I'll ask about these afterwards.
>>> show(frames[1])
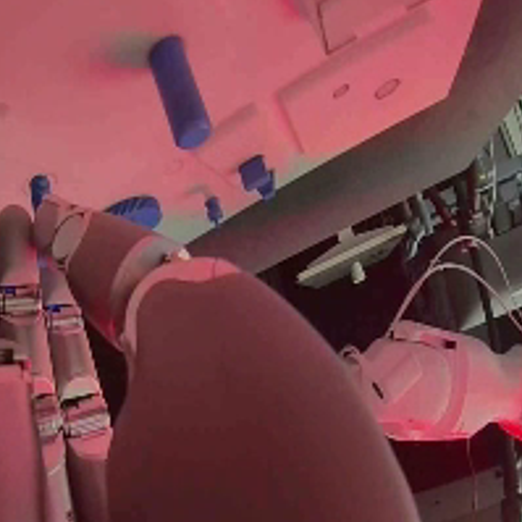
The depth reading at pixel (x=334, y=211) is 25in.
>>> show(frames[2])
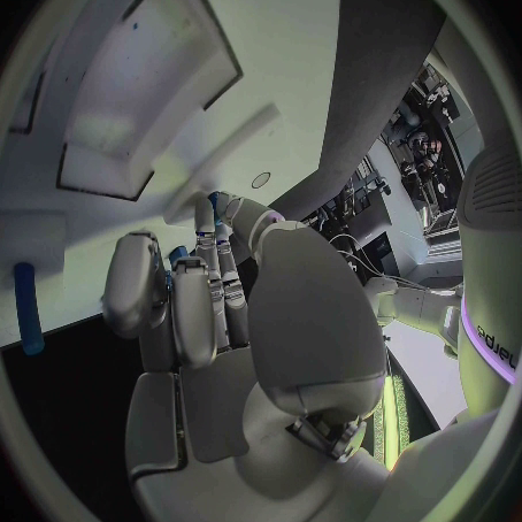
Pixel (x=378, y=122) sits 7in from the camera.
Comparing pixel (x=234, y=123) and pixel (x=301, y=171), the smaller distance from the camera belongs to pixel (x=234, y=123).
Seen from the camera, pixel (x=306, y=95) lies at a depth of 3in.
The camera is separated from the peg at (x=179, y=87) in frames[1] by 5in.
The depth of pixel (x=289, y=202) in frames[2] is 13in.
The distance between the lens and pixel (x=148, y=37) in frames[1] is 6in.
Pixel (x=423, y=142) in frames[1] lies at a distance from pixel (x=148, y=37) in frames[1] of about 17in.
